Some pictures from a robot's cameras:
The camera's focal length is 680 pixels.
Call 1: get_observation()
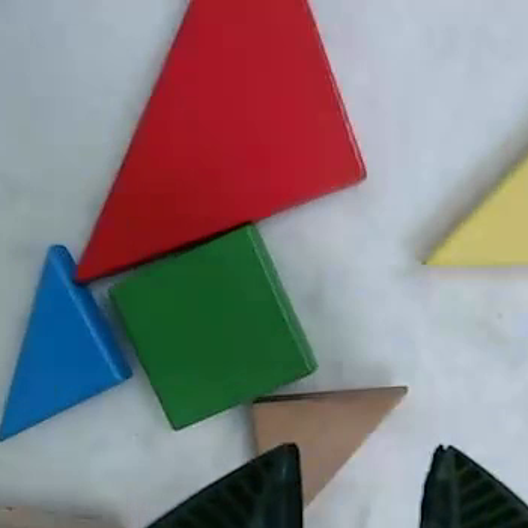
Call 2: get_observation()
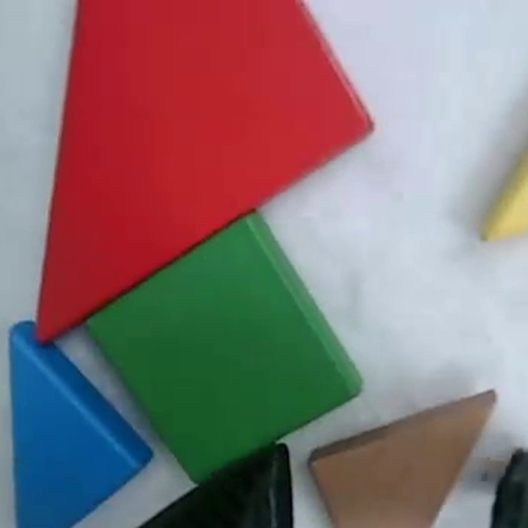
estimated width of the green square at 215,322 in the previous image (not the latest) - 1.5 inches.
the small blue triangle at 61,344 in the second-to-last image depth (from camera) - 6.1 inches.
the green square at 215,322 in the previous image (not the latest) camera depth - 6.0 inches.
